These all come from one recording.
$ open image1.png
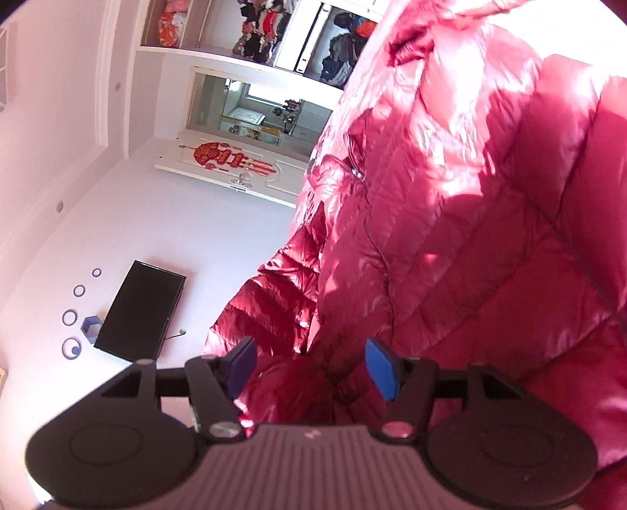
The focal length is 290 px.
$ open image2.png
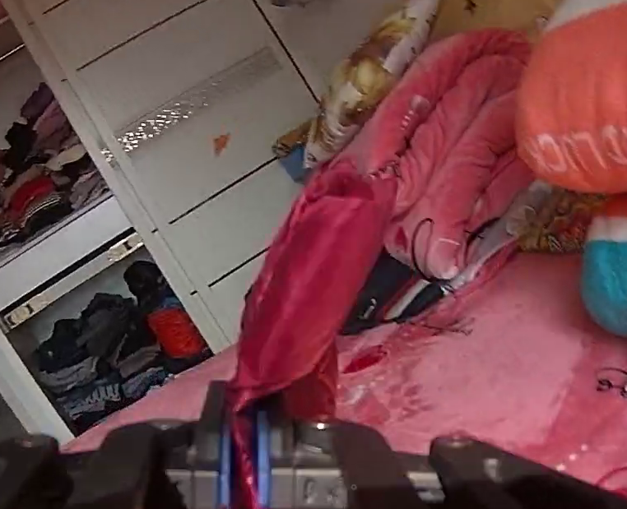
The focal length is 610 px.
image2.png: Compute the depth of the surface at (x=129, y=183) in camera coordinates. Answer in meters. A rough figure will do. The depth is 2.2 m.
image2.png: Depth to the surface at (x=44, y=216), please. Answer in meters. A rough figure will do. 2.2 m.
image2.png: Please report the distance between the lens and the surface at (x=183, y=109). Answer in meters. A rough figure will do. I'd estimate 2.2 m.
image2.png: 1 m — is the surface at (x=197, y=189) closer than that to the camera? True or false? False.
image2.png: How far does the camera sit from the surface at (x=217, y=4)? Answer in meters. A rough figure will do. It's roughly 2.2 m from the lens.
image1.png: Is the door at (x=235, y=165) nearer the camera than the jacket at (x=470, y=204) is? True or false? False.
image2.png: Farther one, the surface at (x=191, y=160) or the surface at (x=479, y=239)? I think the surface at (x=191, y=160).
